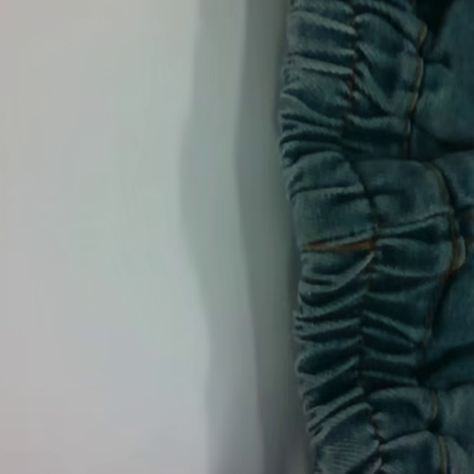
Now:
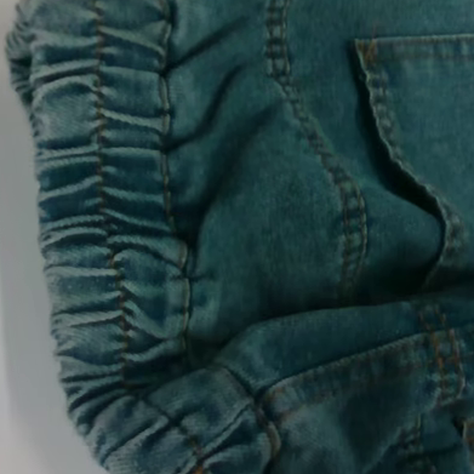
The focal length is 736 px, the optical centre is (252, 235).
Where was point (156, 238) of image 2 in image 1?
[400, 9]
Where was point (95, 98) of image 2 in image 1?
out of view
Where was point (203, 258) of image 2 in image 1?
[443, 39]
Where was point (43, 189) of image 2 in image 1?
out of view
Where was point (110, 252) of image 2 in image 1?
[353, 12]
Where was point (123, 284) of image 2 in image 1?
[358, 45]
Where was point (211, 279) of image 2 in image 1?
[446, 66]
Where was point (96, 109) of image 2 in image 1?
out of view
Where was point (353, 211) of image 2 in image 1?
out of view
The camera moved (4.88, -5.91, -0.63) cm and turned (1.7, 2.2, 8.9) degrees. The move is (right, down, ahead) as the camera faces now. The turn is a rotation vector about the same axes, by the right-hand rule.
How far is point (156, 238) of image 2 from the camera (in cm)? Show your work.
Same point in image 1: (400, 9)
Lens distortion: small
Corrected for the turn = (400, 9) rotated by (-1.7, -2.2, -8.9) degrees = (335, 16)
Disparity in y = 16 - 238 = -222 px
Pixels from centre = 16 - 235 = -219 px
Depth = (focal length · move down - pixels from centre · move ahead) / disparity = (736 · (-5.91) - (-219) · (-0.63)) / (-222) = (-4349.76 - 137.97) / (-222) = -4487.73 / (-222) = 20.2 cm
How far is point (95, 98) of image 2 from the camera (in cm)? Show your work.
Same point in image 1: out of view, so can't triangulate
Estimated depth ≈ 19.9 cm
